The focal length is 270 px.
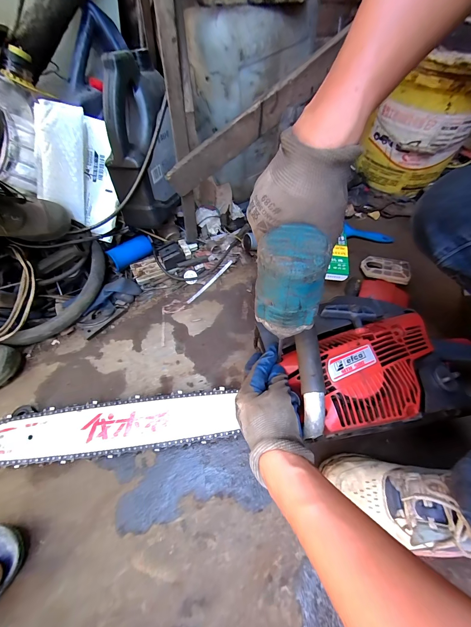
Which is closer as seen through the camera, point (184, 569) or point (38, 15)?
point (184, 569)

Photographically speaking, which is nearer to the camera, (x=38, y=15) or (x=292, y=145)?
(x=292, y=145)

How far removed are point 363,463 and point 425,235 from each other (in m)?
0.32

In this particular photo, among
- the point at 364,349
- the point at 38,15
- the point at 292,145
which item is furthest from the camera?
the point at 38,15

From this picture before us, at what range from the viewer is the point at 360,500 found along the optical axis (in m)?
0.36

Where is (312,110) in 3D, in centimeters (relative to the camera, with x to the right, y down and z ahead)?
(6.4, -17.0, 22.9)

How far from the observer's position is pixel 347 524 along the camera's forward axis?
20.3 cm

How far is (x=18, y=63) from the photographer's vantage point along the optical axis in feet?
1.43

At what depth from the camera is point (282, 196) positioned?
23.4 centimetres

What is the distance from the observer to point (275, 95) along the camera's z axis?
0.43 m

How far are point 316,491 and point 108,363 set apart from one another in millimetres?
432

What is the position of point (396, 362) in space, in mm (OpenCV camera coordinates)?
(195, 60, 332)

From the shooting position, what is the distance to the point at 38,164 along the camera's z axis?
519 mm

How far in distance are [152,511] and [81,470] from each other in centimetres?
13.0

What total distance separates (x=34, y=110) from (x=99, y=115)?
112 millimetres

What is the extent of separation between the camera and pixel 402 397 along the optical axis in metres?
0.32

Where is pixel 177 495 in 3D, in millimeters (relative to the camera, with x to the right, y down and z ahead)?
(-87, 273, 412)

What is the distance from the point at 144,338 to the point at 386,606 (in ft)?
1.62

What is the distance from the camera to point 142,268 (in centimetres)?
61.6

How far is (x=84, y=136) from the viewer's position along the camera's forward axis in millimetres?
530

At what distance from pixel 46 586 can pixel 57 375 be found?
29.4 cm

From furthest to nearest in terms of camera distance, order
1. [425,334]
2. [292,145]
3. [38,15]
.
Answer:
[38,15]
[425,334]
[292,145]

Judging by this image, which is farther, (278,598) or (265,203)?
(278,598)
